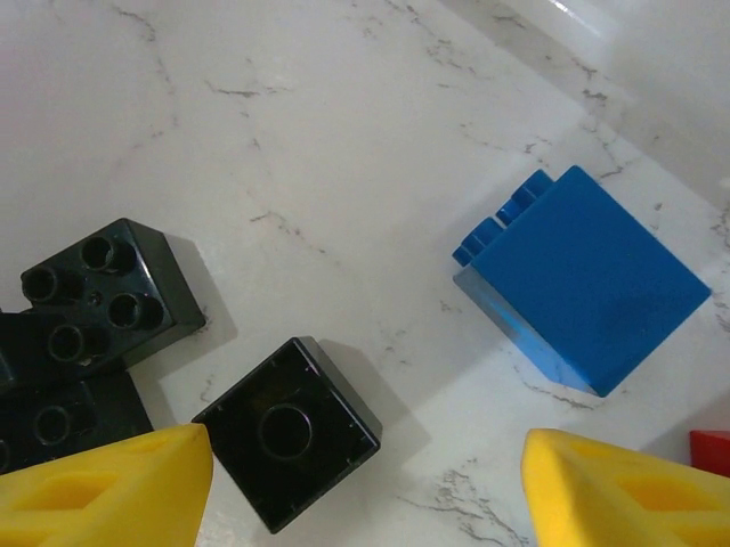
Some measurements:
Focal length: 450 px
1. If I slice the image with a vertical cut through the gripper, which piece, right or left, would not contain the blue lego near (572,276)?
left
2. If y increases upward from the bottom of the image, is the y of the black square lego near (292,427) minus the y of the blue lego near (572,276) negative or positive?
negative
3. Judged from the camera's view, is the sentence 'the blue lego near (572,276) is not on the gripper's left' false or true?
true
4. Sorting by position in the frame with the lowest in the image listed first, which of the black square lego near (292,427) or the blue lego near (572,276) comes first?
the black square lego
